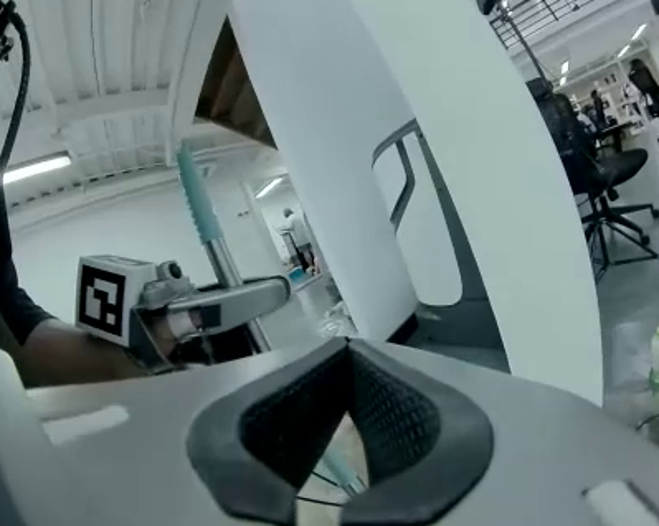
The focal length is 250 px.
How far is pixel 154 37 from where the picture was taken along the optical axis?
3.839ft

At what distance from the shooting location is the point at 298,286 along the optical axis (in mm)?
4356

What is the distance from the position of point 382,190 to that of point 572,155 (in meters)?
1.23

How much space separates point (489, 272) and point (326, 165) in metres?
1.03

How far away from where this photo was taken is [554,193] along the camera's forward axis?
0.30 metres

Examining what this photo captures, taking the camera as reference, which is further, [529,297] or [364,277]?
[364,277]

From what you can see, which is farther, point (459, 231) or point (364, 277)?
point (364, 277)

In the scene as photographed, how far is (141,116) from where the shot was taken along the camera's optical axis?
1962mm

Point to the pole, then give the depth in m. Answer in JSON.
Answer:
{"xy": [197, 210], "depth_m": 0.229}

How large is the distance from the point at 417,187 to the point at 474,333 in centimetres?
69.5

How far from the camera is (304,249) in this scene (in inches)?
207.14

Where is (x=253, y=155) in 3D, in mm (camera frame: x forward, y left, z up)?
(3968, 1344, 1810)

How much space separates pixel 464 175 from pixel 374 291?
982 millimetres

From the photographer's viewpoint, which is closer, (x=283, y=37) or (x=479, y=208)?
(x=479, y=208)

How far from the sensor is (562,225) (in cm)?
31.1

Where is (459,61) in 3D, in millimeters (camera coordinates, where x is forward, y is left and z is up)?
(305, -223, 339)

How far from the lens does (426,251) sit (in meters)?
1.04

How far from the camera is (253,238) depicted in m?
3.89
